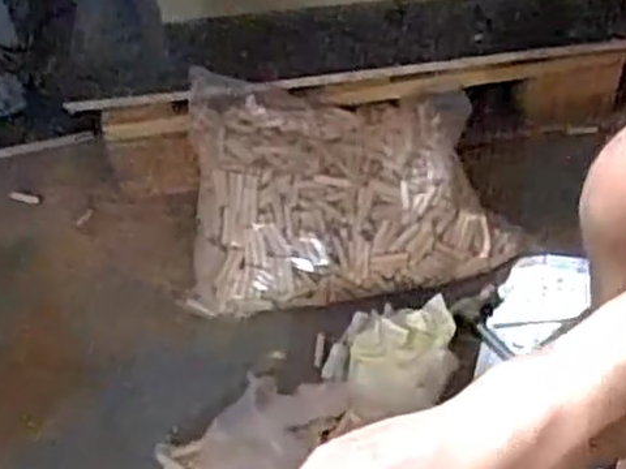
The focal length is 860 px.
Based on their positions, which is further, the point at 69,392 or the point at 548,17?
the point at 548,17

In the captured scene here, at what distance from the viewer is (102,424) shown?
943mm

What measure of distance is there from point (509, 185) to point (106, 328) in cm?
54.6

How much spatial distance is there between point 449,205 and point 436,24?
0.883ft

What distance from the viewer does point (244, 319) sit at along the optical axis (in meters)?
0.95

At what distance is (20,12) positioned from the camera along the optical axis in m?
1.05

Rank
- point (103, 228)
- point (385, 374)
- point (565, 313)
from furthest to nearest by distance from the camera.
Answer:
point (103, 228) → point (565, 313) → point (385, 374)

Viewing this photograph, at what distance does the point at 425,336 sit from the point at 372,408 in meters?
0.10

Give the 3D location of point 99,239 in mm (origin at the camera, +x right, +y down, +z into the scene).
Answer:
(-255, 5, 1044)

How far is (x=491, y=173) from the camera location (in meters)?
1.12

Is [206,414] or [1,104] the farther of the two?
[1,104]

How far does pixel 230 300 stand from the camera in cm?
94.4

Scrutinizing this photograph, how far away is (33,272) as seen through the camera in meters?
1.03

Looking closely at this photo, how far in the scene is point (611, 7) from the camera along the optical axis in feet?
3.51

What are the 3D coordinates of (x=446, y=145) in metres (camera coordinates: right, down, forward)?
(0.155, -0.104, 0.998)

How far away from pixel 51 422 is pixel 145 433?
0.10 meters

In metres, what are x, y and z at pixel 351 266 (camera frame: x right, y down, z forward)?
(0.040, 0.034, 0.905)

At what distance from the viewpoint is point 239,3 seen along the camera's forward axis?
1.11 m

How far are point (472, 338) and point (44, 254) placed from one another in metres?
0.51

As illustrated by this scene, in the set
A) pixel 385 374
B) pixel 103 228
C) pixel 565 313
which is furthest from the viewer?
pixel 103 228

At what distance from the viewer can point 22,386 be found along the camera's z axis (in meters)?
0.94

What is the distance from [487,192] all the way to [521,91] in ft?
0.51
